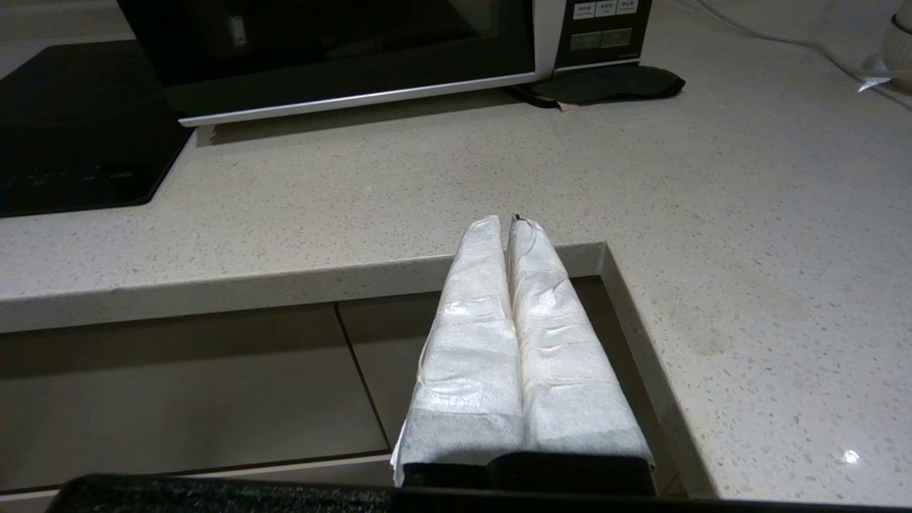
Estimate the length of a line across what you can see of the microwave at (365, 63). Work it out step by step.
Actual span ≈ 48.1 cm
Opposite edges: (150, 63), (634, 63)
Span in the image = 634 - 150 = 484 px
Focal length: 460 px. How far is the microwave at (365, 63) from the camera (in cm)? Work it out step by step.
Distance = focal length × actual span / span in the image = 460 × 48.1 / 484 = 45.7 cm
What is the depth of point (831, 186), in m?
0.369
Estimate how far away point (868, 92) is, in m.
0.458
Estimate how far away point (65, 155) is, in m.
0.511
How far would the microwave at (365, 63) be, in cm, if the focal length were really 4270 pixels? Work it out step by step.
Distance = focal length × actual span / span in the image = 4270 × 48.1 / 484 = 424.4 cm
